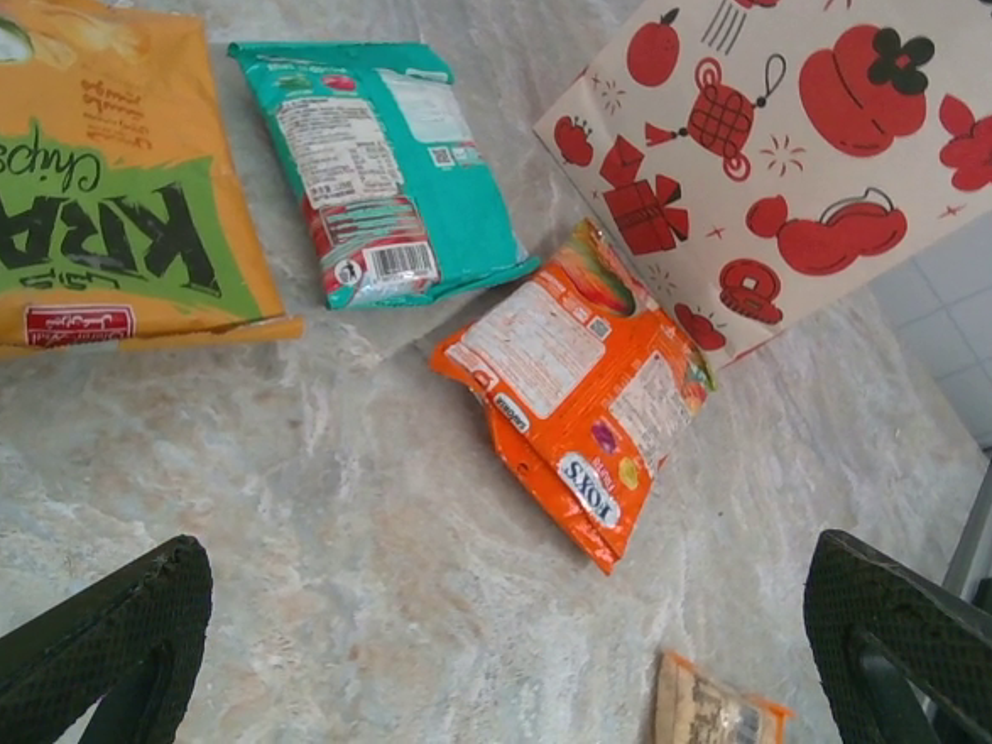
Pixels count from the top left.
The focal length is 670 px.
To get to the spot where the yellow-orange packet near 109,229 is, the orange packet near 590,381 should go, by the camera's axes, 0.194 m left, 0.063 m up and 0.094 m back.
Since the teal packet near 394,186 won't move, the orange packet near 590,381 must go to the left in the image to meet it.
The way the orange packet near 590,381 must go, vertically in the frame, to land at the teal packet near 394,186 is up.
